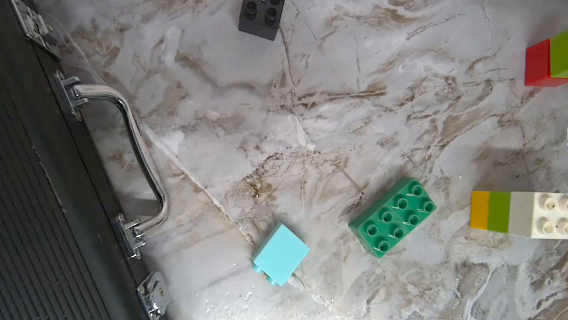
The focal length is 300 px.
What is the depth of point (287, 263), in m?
0.252
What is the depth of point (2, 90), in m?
0.186
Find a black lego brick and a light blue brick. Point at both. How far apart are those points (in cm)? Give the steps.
Black lego brick: pixel (262, 3), depth ≈ 23.8 cm
Light blue brick: pixel (284, 250), depth ≈ 25.1 cm
Offset in the image plane ≈ 18.4 cm
Depth offset = 25.1 − 23.8 = 1.3 cm
Total distance = √(offset in the image plane² + depth offset²) = √(18.4² + 1.3²) = 18.4 cm
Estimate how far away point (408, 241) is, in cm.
27.5
